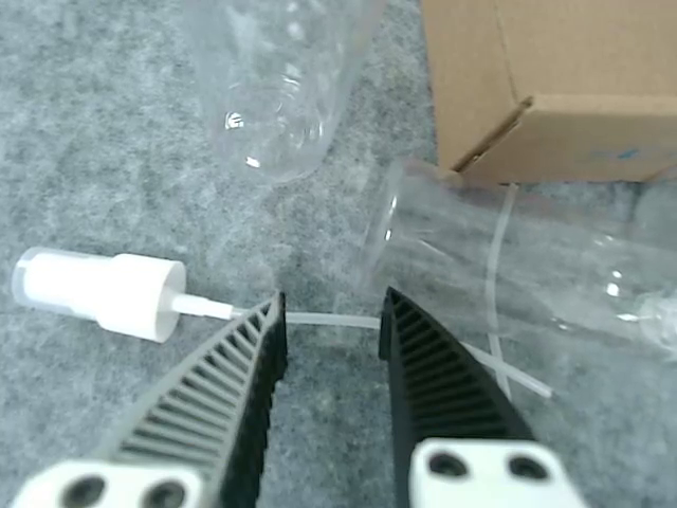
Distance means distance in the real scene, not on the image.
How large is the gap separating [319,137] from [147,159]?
0.064 metres

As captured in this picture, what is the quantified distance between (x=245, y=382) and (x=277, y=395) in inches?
2.45

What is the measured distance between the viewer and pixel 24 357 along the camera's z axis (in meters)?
0.157

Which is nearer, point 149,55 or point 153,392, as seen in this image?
point 153,392

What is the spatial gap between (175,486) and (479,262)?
0.413 ft

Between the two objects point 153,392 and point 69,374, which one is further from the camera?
point 69,374

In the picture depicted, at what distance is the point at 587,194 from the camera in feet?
0.594

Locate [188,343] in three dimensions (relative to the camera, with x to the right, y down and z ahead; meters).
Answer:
(-0.050, 0.029, 0.161)

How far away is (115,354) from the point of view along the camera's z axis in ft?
0.524

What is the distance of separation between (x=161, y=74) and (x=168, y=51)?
0.011 m

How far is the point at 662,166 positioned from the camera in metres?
0.164

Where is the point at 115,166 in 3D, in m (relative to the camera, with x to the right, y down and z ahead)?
(-0.081, -0.033, 0.175)

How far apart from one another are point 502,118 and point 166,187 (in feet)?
0.381

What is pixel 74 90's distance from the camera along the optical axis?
182 millimetres

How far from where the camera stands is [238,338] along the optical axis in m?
0.115

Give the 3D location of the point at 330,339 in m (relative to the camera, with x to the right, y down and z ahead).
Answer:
(-0.002, 0.028, 0.163)

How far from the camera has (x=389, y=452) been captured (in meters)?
0.156

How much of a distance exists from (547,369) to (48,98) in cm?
20.5

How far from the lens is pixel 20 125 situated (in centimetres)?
17.7

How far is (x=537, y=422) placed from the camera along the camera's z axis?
6.21 inches

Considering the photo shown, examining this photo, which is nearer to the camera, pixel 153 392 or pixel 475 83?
pixel 153 392
